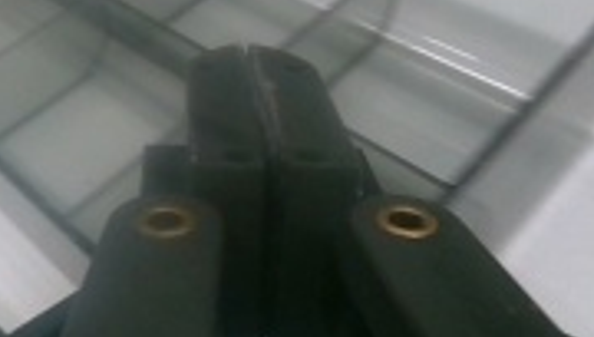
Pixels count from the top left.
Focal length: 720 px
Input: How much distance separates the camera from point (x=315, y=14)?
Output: 219 mm
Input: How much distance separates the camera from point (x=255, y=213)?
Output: 80 mm
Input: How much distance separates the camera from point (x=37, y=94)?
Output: 200 mm
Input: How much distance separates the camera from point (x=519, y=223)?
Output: 168 mm
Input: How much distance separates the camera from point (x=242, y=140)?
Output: 84 mm
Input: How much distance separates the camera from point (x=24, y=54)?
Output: 213 mm
